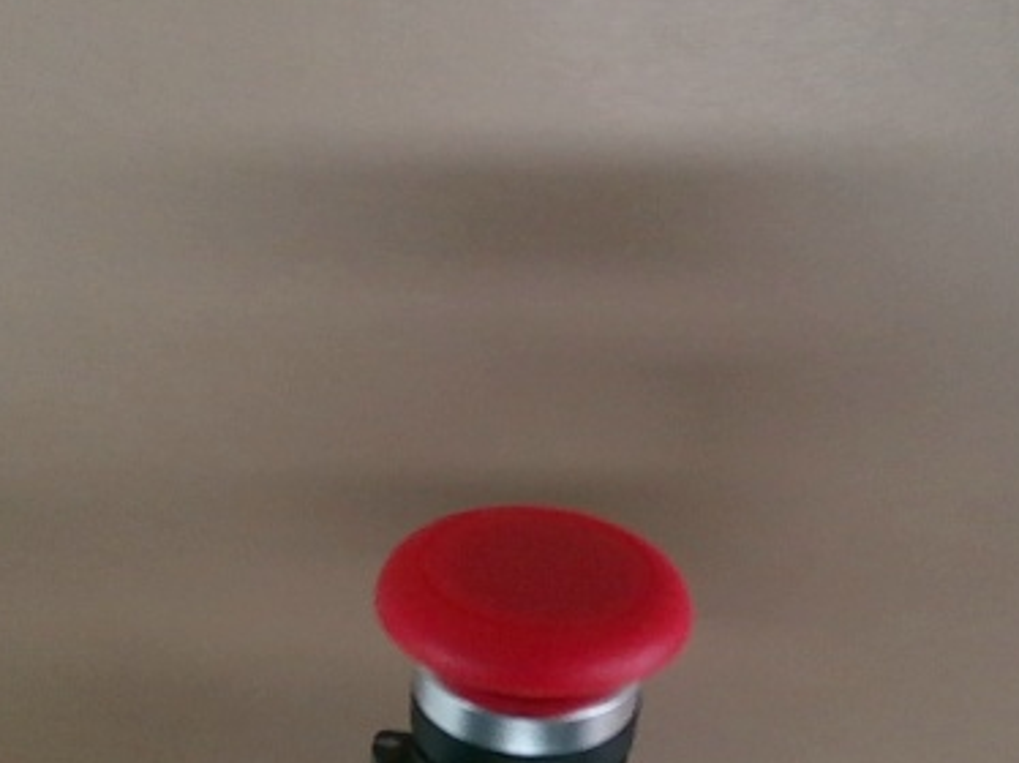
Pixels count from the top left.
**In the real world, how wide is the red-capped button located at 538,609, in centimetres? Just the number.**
3.9

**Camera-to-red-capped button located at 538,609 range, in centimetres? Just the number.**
13.0

